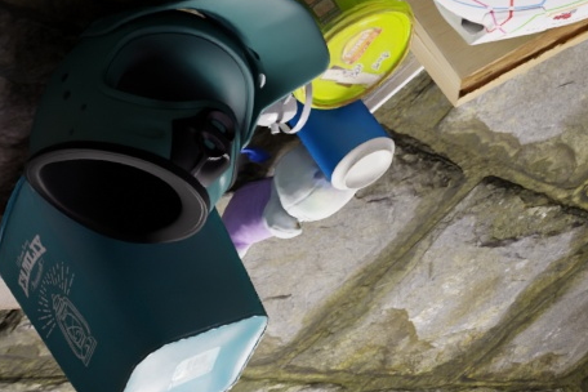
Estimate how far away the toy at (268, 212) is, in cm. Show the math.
Endpoints: (233, 244), (321, 172)
Physical size ~ 13.2 cm
Size in pixels = sqrt((321 - 233)**2 + (244 - 172)**2) = 114 px
Focal length ~ 1180 px
Depth = focal length * physical size / size in pixels = 1180 * 13.2 / 114 = 136.6 cm
